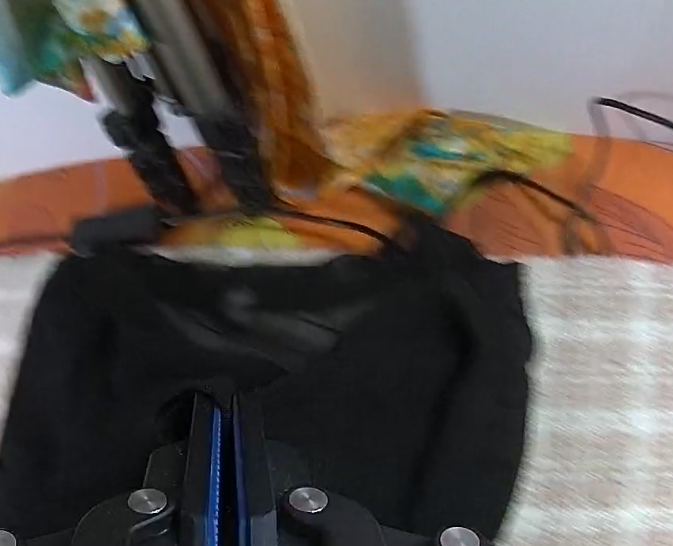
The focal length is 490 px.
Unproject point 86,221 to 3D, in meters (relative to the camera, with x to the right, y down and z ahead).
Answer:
(-0.151, -0.033, 0.264)

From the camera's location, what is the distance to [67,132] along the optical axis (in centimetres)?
30.2

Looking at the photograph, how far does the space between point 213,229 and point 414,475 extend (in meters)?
0.158

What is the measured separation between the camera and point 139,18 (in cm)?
15.1

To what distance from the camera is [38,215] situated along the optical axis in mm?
299

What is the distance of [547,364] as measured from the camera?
172 mm

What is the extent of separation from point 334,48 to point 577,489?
21.4 centimetres

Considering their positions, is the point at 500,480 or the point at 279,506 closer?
the point at 279,506

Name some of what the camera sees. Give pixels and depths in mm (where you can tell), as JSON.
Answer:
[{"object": "black garment", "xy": [314, 371], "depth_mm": 179}, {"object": "colourful scarf", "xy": [38, 16], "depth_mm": 135}, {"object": "orange cloth", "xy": [670, 213]}]

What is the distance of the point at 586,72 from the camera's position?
0.200 metres

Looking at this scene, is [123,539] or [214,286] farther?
[214,286]

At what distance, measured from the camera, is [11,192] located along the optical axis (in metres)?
0.332

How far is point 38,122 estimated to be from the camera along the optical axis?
29.5 cm

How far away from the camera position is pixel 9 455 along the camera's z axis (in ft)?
0.593

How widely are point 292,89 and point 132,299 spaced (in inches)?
4.84

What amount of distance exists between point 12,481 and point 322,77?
0.253 metres

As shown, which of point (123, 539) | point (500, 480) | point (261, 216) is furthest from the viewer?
point (261, 216)

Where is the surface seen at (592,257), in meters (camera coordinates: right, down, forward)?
(0.115, -0.007, 0.192)
